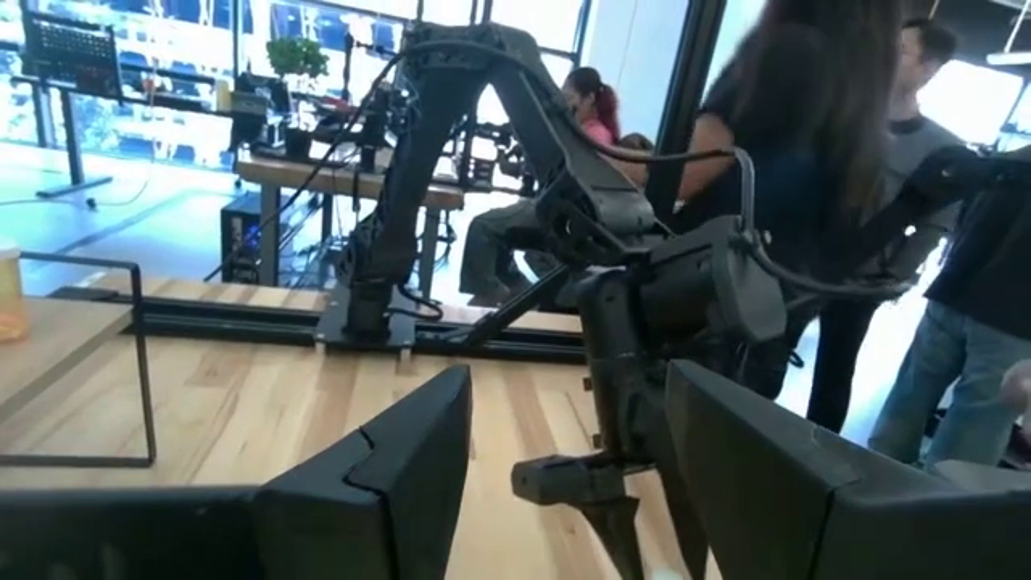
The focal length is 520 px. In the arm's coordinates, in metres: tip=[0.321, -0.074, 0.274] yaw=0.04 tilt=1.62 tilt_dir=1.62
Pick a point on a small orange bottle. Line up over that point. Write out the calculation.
Small orange bottle: at (12, 298)
Where the gripper would land: below the image
Gap right in the image: about -0.310 m
Gap up in the image: about 0.203 m
Image right, in the arm's axes = (cos(yaw), sin(yaw)) = (cos(0.04), sin(0.04)) = (0.999, 0.040)
Image up, in the arm's axes = (-sin(yaw), cos(yaw)) = (-0.040, 0.999)
Move = gap right * image right + gap up * image up = -0.310 * (0.999, 0.040) + 0.203 * (-0.040, 0.999) = (-0.318, 0.190) m
New position = tip + move = (0.321, -0.074) + (-0.318, 0.190) = (0.003, 0.116) m
Distance to move = sqrt((-0.318)^2 + 0.190^2) = 0.370 m
Lined up before the move (within 0.02 m)? 0.370 >= 0.02, so no
